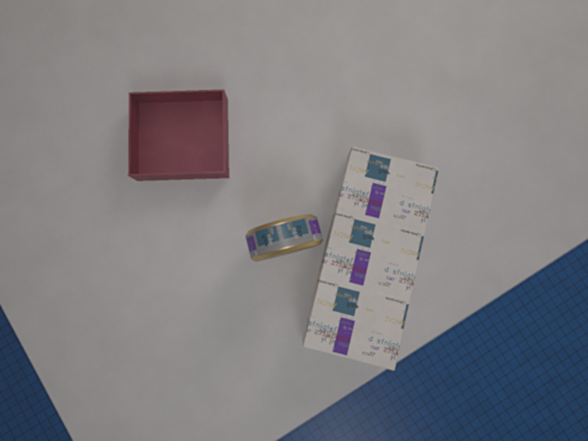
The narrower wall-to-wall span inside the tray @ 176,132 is 9.9 cm.
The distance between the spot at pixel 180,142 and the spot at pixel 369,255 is 27.4 cm.
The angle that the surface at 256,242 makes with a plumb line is 43 degrees.
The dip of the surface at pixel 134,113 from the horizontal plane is 89 degrees.
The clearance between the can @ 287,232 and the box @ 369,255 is 0.6 cm.
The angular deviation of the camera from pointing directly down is 6 degrees.
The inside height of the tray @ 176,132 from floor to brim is 2.9 cm.
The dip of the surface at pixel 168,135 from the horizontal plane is 0 degrees.
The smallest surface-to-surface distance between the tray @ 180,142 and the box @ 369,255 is 13.7 cm.
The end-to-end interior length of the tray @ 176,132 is 11.1 cm.
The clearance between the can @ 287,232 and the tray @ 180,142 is 7.7 cm.
